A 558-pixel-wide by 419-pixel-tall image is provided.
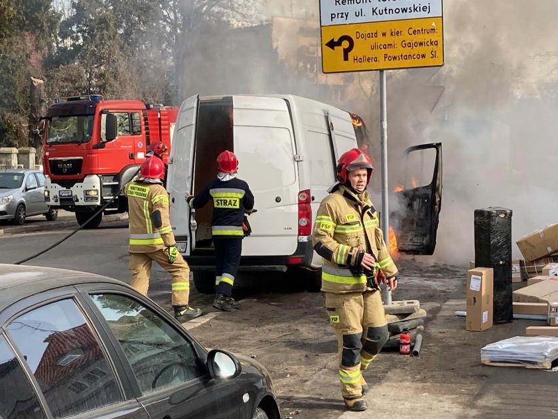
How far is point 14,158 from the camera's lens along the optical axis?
2788 cm

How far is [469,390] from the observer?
213 inches

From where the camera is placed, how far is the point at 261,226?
343 inches

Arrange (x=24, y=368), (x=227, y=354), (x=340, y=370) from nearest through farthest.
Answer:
(x=24, y=368), (x=227, y=354), (x=340, y=370)

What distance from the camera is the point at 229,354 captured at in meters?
3.38

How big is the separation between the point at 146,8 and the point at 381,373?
23.6 meters

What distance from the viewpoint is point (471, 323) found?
7088 millimetres

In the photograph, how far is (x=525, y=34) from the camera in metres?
18.0

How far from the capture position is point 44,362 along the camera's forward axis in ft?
7.85

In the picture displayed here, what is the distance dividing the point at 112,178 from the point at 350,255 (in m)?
14.0

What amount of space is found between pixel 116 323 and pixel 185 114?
650 cm

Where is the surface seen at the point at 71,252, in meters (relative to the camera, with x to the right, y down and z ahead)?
(-3.74, 0.78, 13.69)

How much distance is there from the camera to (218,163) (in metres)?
8.38

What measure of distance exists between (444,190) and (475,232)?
28.8ft

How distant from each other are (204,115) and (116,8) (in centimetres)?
2482

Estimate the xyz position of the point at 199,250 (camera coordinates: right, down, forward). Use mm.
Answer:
(-953, 485, 9094)

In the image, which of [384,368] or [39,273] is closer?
[39,273]

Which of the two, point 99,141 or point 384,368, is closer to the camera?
point 384,368

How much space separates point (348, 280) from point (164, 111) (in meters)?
15.6

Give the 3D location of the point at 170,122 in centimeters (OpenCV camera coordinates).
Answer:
(-292, -234, 2040)

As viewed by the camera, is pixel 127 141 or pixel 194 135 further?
pixel 127 141

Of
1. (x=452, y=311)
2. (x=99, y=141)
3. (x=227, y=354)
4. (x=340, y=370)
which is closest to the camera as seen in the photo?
(x=227, y=354)

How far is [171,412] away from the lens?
283 centimetres
